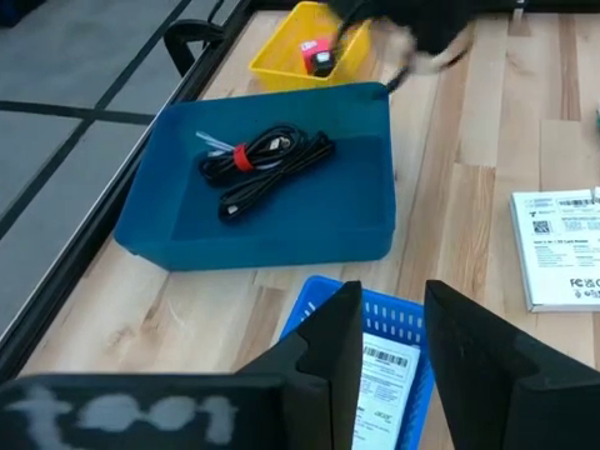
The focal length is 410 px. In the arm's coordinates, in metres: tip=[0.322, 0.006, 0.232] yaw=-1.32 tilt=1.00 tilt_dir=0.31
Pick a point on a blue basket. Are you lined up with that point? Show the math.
Blue basket: pixel (323, 220)
Where the gripper would land if lowered vertically: (405, 436)
Error right in the image ≈ -0.073 m
Error up in the image ≈ 0.211 m
Image right, in the arm's axes = (cos(yaw), sin(yaw)) = (cos(-1.32), sin(-1.32)) = (0.248, -0.969)
Image up, in the arm's axes = (-sin(yaw), cos(yaw)) = (0.969, 0.248)
Move = error right × image right + error up × image up = -0.073 × (0.248, -0.969) + 0.211 × (0.969, 0.248) = (0.186, 0.123) m
Target = tip + move = (0.322, 0.006) + (0.186, 0.123) = (0.508, 0.129) m
Distance to move = √(0.186² + 0.123²) = 0.223 m
Lined up (within 0.02 m)? 0.223 ≥ 0.02, so no
